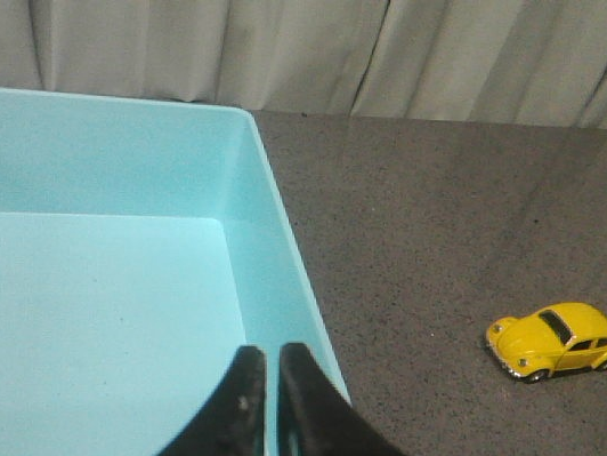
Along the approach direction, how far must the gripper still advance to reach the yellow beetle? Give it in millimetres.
257 millimetres

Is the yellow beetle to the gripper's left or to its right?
Right

